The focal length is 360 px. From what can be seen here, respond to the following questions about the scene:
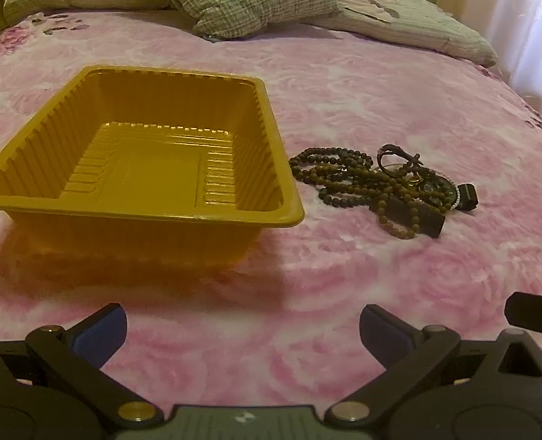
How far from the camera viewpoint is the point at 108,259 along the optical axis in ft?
0.773

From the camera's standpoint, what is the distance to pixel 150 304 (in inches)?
8.61

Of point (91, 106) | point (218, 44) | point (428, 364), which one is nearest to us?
point (428, 364)

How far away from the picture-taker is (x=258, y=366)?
203 mm

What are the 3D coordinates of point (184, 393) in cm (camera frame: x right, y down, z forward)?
(-4.7, 9.7, 18.3)

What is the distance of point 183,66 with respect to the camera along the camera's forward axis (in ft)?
1.852

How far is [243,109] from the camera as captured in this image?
1.298 ft

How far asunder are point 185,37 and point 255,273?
626 mm

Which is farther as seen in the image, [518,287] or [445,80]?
[445,80]

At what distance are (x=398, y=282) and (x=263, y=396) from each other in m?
0.144

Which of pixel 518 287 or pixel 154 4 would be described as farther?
pixel 154 4

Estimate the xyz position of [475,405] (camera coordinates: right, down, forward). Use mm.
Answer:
(40, 36, 56)

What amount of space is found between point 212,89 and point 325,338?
0.297m

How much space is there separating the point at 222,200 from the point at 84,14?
834mm

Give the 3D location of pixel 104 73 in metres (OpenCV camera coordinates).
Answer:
(-0.187, -0.168, 0.359)

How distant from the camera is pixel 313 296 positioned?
248 millimetres

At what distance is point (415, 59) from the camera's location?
0.919 metres

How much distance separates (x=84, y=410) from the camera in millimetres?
54

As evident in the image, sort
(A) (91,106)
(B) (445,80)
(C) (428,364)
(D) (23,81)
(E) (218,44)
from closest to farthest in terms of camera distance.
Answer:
1. (C) (428,364)
2. (A) (91,106)
3. (D) (23,81)
4. (E) (218,44)
5. (B) (445,80)

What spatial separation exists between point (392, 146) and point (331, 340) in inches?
10.49

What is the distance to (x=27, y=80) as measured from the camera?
45.5cm

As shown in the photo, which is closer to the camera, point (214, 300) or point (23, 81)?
point (214, 300)

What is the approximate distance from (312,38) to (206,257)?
2.552 feet
